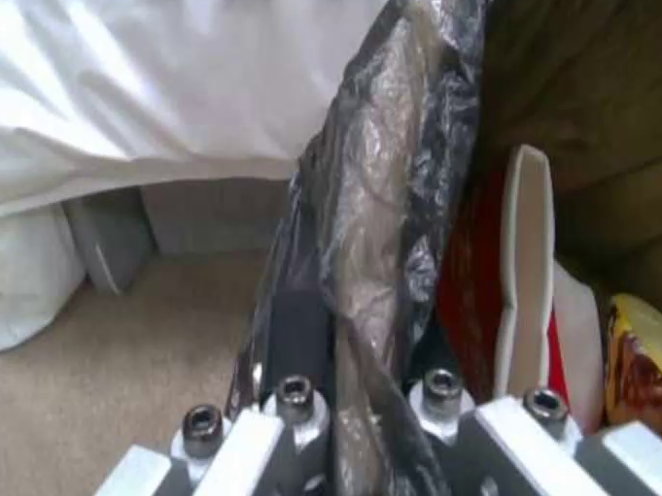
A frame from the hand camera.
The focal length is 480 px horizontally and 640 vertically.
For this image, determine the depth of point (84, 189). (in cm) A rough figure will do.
54
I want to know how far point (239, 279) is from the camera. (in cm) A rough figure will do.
74
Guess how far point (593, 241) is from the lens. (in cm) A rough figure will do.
24
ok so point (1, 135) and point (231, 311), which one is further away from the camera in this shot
point (231, 311)
